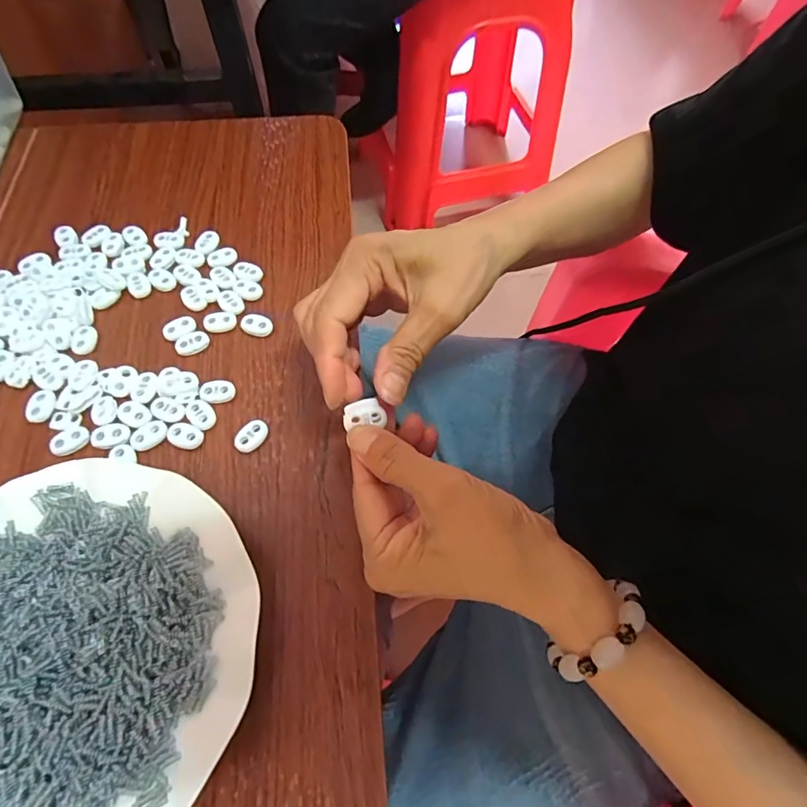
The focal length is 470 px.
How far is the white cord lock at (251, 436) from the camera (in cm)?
30.0
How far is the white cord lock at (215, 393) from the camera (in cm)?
31.3
